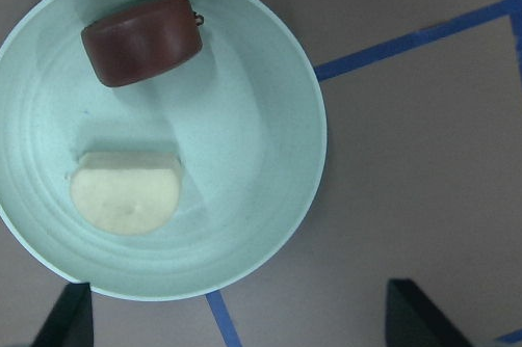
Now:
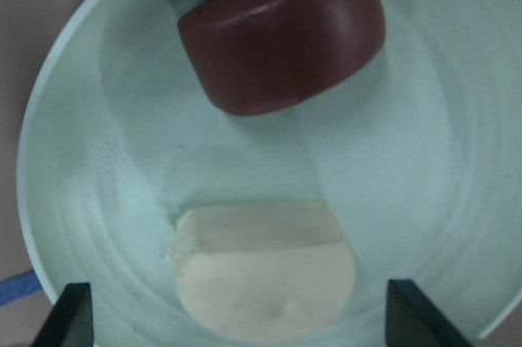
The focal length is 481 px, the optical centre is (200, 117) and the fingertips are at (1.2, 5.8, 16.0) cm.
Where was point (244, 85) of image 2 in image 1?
[113, 67]
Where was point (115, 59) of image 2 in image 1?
[46, 53]
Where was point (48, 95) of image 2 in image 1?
[1, 68]
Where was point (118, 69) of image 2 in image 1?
[47, 59]
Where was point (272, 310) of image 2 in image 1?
[127, 208]
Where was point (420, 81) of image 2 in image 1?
[238, 82]
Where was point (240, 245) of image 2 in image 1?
[110, 166]
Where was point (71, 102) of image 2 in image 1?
[16, 76]
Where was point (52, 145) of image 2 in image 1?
[2, 102]
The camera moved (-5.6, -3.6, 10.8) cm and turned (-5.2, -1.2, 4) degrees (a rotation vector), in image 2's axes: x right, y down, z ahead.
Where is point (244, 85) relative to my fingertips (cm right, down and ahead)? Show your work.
Same point in image 1: (113, 67)
Lens distortion: small
Corrected for the turn = (113, 67) rotated by (5.2, 1.2, -4) degrees = (117, 29)
Disparity in x = 117 - 244 = -127 px
Pixels from centre = 117 - 200 = -83 px
Depth = (focal length * move right - pixels from centre * move ahead) / disparity = (481 * (-5.6) - (-83) * 10.8) / (-127) = (-2693.6 - (-896.4)) / (-127) = -1797.2 / (-127) = 14.2 cm
Right of the camera = (x - centre x) * depth / focal length = (244 - 200) * 14.2 / 481 = 1.3 cm
Down from the camera = (y - centre y) * depth / focal length = (85 - 117) * 14.2 / 481 = -0.9 cm
Offset = (right, down, depth) - fingertips = (1.3, -0.9, 14.2) - (1.2, 5.8, 16.0) = (0.1, -6.7, -1.8) cm
Between the fingers? no
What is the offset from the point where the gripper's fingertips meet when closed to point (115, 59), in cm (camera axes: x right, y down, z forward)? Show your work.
Same point in image 1: (46, 53)
Lens distortion: small
Corrected for the turn = (46, 53) rotated by (5.2, 1.2, -4) degrees = (49, 19)
Disparity in x = 49 - 115 = -66 px
Pixels from centre = 49 - 200 = -151 px
Depth = (focal length * move right - pixels from centre * move ahead) / disparity = (481 * (-5.6) - (-151) * 10.8) / (-66) = (-2693.6 - (-1630.8)) / (-66) = -1062.8 / (-66) = 16.1 cm
Right of the camera = (x - centre x) * depth / focal length = (115 - 200) * 16.1 / 481 = -2.8 cm
Down from the camera = (y - centre y) * depth / focal length = (59 - 117) * 16.1 / 481 = -1.9 cm
Offset = (right, down, depth) - fingertips = (-2.8, -1.9, 16.1) - (1.2, 5.8, 16.0) = (-4.0, -7.7, 0.1) cm
Between the fingers? no
